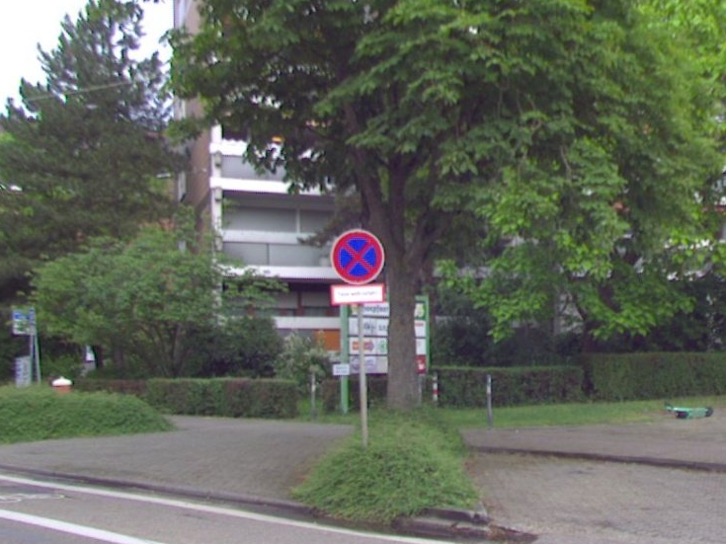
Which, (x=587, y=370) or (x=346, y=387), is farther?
(x=346, y=387)

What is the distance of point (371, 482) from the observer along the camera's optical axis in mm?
10424

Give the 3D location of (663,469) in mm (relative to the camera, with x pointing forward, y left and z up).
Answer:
(12821, -4069, -2597)

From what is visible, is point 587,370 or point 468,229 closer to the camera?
point 468,229

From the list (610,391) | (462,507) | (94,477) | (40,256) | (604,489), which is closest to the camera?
(462,507)

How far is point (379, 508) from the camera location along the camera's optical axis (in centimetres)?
999

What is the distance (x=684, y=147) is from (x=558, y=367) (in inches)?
529

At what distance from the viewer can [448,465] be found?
34.6 feet

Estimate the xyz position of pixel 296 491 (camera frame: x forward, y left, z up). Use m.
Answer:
(12.05, 0.79, -2.60)

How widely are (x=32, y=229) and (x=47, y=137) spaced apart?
3151 mm

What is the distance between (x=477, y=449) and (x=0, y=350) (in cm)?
2510

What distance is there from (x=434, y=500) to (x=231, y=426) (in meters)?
15.2

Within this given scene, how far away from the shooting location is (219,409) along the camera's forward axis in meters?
25.9

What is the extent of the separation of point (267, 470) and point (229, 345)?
15.8 meters

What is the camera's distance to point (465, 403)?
24875 mm

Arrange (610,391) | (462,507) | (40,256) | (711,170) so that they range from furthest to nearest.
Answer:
1. (40,256)
2. (610,391)
3. (711,170)
4. (462,507)

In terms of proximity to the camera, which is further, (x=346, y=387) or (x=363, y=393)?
(x=346, y=387)

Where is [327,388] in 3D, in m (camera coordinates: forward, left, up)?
(23.63, 0.81, -2.71)

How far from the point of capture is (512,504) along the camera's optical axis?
10.6 m

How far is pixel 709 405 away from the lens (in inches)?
985

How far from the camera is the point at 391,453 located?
10670mm

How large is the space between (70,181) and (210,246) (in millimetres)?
8847

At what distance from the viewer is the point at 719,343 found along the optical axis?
1065 inches
